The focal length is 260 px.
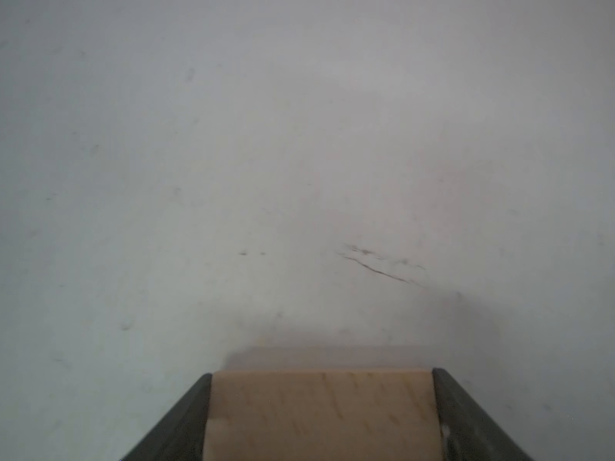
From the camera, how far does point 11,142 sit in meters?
0.144

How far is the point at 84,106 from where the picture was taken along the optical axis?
0.498 feet

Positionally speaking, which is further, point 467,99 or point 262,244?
point 467,99

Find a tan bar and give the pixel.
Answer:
(319,419)

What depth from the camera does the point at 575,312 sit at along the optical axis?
97 millimetres

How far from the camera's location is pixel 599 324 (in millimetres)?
95

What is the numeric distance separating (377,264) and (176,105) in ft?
0.445

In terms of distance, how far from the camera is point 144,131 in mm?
143

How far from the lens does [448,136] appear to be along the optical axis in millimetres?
134

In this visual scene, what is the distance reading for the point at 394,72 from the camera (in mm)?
154

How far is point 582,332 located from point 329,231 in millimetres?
106

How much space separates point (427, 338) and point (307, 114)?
0.118 meters

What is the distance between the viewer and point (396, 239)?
0.113 metres

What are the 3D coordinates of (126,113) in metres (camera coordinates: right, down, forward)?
(-0.099, -0.060, 0.149)

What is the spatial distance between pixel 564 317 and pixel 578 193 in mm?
59

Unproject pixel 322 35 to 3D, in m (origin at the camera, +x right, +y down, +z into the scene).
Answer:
(0.010, -0.116, 0.170)

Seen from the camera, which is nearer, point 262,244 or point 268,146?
point 262,244

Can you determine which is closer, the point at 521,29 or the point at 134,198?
the point at 134,198
